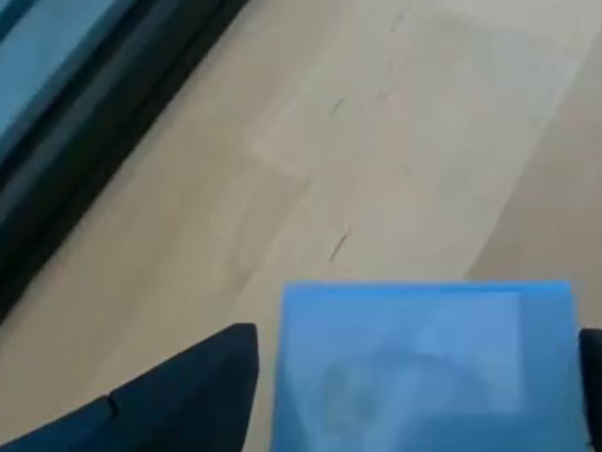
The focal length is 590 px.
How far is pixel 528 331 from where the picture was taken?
0.325 feet

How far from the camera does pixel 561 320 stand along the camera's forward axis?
9.9 centimetres

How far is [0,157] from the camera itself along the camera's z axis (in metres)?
0.159

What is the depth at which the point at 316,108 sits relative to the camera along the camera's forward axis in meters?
0.163

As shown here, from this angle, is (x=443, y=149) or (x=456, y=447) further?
(x=443, y=149)

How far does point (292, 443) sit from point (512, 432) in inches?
1.51

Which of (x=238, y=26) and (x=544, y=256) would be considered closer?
(x=544, y=256)

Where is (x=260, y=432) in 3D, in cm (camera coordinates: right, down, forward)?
(-0.9, 4.6, 13.0)

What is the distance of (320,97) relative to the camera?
0.164m

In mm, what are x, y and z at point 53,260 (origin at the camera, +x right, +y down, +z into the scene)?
(-65, 9, 161)

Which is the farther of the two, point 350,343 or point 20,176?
point 20,176

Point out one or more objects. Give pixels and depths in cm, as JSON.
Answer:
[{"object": "black frame rail", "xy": [46, 189], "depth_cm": 15.8}, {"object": "pale blue block", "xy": [427, 407], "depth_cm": 9.9}]

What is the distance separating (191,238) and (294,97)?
4.9 centimetres

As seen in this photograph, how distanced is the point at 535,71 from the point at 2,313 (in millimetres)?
152

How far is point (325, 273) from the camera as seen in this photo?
14.2 cm

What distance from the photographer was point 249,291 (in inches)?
5.71

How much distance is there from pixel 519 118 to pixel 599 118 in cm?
2.0

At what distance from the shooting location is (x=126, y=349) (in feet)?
0.479
